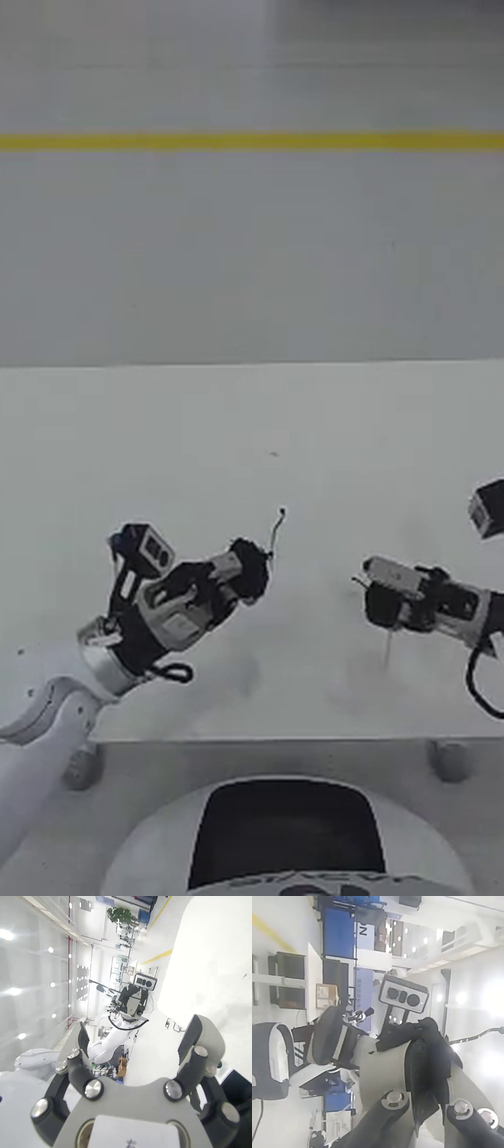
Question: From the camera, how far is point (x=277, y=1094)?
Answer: 7.4 ft

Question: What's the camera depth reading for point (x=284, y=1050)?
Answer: 7.7 ft

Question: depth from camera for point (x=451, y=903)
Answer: 18.0 ft

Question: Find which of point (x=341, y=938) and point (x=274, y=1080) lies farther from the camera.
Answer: point (x=341, y=938)

